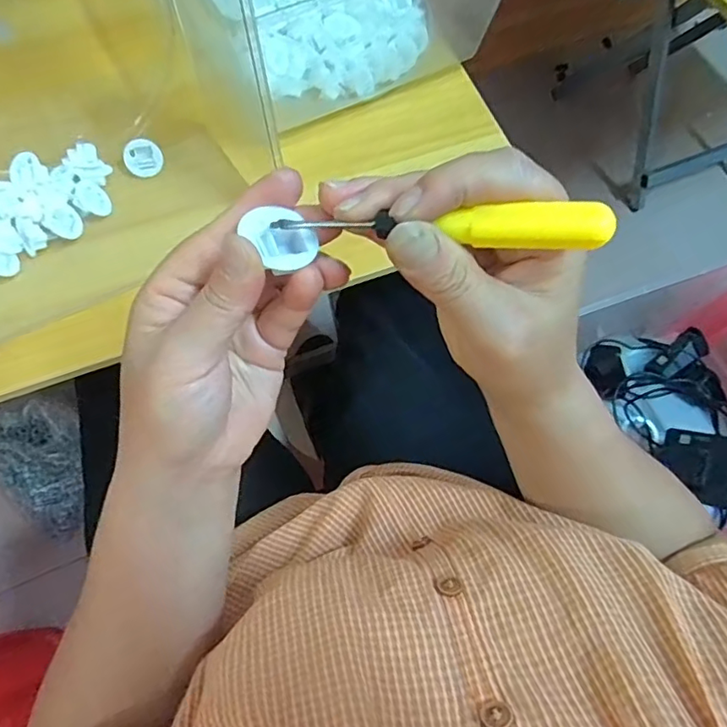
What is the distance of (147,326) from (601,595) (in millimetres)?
242

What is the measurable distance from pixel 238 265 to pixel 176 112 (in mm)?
409

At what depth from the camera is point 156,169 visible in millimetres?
523

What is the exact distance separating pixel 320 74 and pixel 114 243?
10.60 inches

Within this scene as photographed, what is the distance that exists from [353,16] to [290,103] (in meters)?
0.135

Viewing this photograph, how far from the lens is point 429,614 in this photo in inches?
10.44

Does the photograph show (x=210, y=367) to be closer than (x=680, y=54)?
Yes

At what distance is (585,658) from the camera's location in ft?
0.783

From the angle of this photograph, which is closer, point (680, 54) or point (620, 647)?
point (620, 647)

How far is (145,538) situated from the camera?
0.893 ft

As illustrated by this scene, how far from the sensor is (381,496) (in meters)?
0.384

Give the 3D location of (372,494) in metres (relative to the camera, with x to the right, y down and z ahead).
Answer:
(0.006, 0.091, 0.388)

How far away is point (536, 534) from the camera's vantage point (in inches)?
12.08

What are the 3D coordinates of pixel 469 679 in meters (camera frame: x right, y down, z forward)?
(0.046, 0.137, 0.241)

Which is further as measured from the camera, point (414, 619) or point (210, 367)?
point (414, 619)

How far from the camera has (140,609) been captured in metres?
0.287

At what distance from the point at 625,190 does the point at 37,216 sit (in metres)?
1.225

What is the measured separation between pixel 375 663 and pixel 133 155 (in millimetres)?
474

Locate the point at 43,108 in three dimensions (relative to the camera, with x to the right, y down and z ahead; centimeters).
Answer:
(-30.5, -24.3, 53.1)

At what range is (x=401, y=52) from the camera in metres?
0.589

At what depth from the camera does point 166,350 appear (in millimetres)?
227

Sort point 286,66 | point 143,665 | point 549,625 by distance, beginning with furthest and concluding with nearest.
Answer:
point 286,66, point 143,665, point 549,625

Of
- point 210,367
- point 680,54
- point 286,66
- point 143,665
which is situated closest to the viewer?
point 210,367
